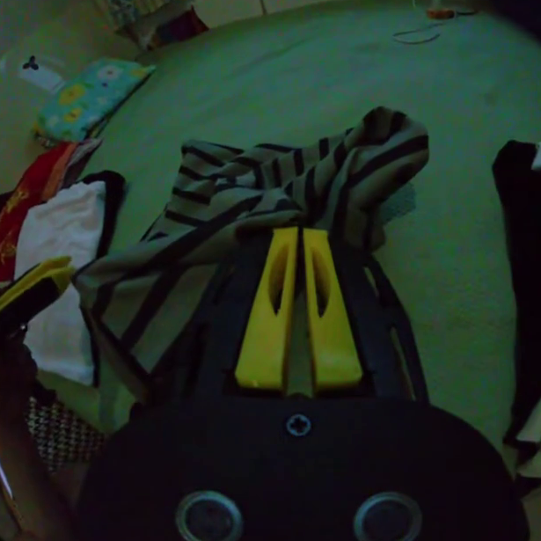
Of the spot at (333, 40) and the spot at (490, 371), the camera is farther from the spot at (333, 40).
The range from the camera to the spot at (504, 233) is 231 millimeters.
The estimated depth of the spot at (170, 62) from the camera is 1003 millimeters.
